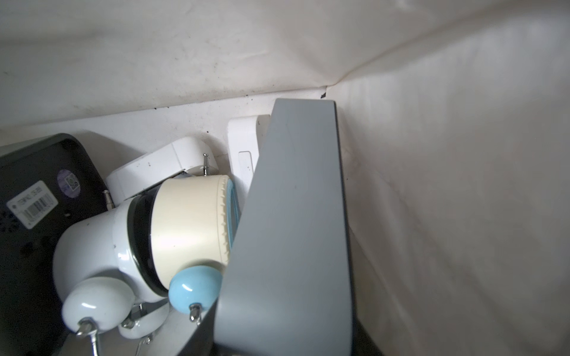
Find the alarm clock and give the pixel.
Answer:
(188,227)

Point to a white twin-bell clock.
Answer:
(89,246)

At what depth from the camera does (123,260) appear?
0.11 metres

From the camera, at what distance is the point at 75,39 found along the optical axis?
0.08 m

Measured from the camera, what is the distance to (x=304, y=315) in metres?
0.06

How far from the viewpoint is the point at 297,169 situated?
89mm

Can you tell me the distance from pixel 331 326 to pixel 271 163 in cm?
6.0

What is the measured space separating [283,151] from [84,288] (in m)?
0.12

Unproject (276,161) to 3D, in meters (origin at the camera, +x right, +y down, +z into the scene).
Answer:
(-0.001, -0.008, 0.091)

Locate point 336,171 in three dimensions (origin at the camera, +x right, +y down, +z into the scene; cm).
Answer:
(2.6, -0.3, 8.9)

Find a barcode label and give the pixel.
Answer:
(33, 206)

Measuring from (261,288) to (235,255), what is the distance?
0.043 feet

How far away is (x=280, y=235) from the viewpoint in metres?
0.07

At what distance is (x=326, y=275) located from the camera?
0.06m

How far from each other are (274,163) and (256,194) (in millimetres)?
17

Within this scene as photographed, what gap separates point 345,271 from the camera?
0.211 ft

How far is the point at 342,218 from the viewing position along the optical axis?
7.6 cm

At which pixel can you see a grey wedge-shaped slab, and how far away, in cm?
(293, 231), 7.3 cm
